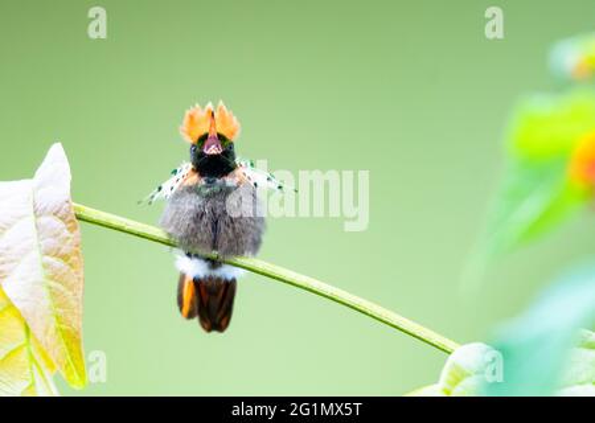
Guess how far the hummingbird at (212, 213) is from the lens.
[A] 32.0 cm
[B] 47.3 cm
=> [A]
what is distance of pixel (221, 271) to the camera
[A] 130.0 cm
[B] 51.9 cm
[C] 82.2 cm
[D] 32.8 cm
=> [D]
Depth of pixel (553, 191) from the viewer?
[A] 3.4 cm
[B] 6.8 cm
[C] 13.6 cm
=> [C]
Can you tell how far pixel (31, 308) is from the camera?
[A] 18.9 cm
[B] 6.7 cm
[C] 31.6 cm
[D] 11.3 cm
=> [A]
How much is the distance from the hummingbird at (212, 213) to pixel (563, 111)?
[A] 19.3 cm
[B] 40.0 cm
=> [A]
Give me the depth of pixel (563, 111).
[A] 27.8 cm
[B] 6.6 cm
[C] 13.6 cm
[D] 3.2 cm
=> [C]
how far is pixel (31, 308) from pixel (221, 271) in real life
[A] 58.3 cm
[B] 14.1 cm
[C] 7.0 cm
[D] 28.7 cm
=> [B]
